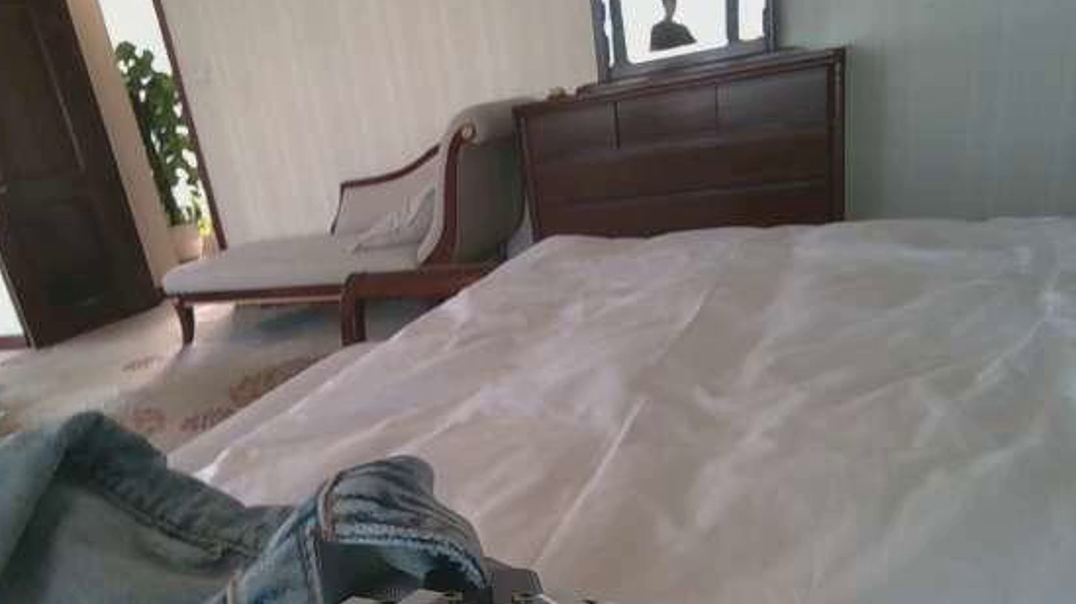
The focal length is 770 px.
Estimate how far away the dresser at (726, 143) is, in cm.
278.2
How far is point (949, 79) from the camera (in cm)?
282.2
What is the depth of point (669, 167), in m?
2.876
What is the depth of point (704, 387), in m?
0.780
